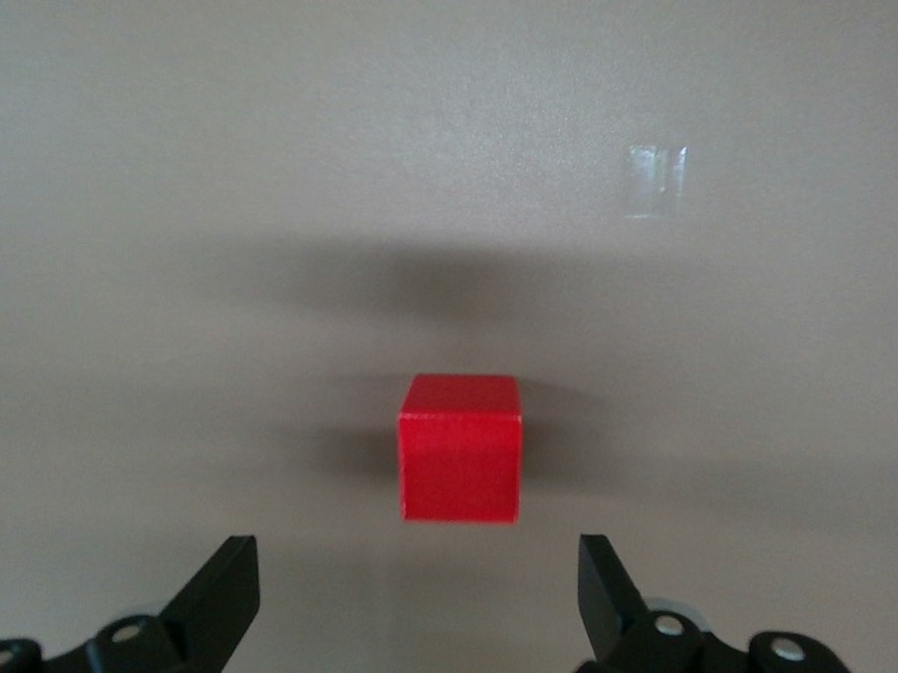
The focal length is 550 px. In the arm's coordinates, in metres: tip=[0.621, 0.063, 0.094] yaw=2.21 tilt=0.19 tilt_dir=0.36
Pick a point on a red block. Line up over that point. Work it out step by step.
Red block: at (459, 421)
Spot straight below the gripper: (435, 458)
Offset right in the image ≈ 0.010 m
Offset up in the image ≈ 0.015 m
Image right, in the arm's axes = (cos(yaw), sin(yaw)) = (cos(2.21), sin(2.21)) = (-0.597, 0.803)
Image up, in the arm's axes = (-sin(yaw), cos(yaw)) = (-0.803, -0.597)
Move = offset right · image right + offset up · image up = 0.010 · (-0.597, 0.803) + 0.015 · (-0.803, -0.597) = (-0.018, -0.001) m
Goal = tip + move = (0.621, 0.063) + (-0.018, -0.001) = (0.603, 0.062) m
Distance to move = √((-0.018)² + (-0.001)²) = 0.018 m
Lined up before moving (within 0.02 m)? 0.018 < 0.02, so yes
